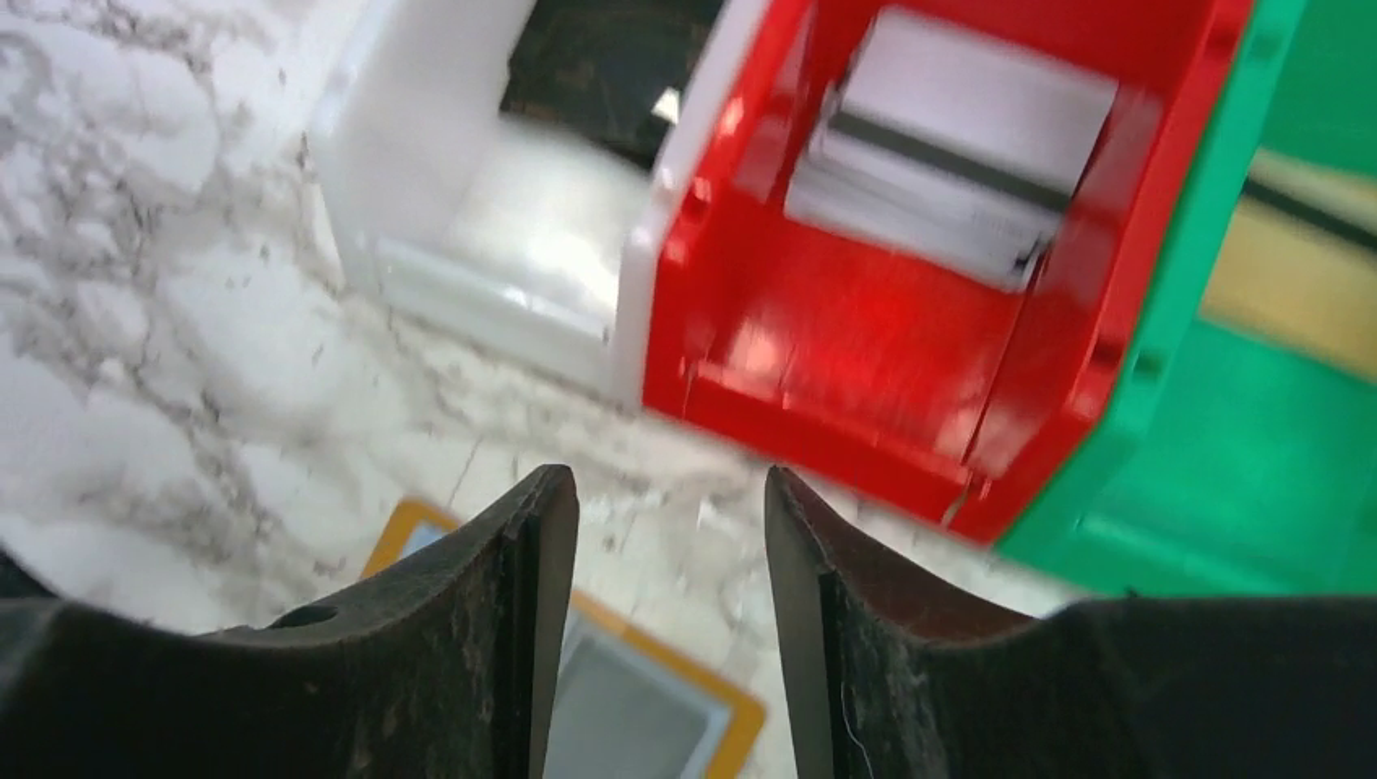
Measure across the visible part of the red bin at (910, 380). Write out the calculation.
Actual size ≈ 12.0 cm
Edges: (721, 114), (1146, 284)
Apparent size = √((1146 - 721)² + (284 - 114)²) = 458 px
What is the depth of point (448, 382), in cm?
28.3
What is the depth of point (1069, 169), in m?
0.24
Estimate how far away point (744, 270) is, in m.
0.26
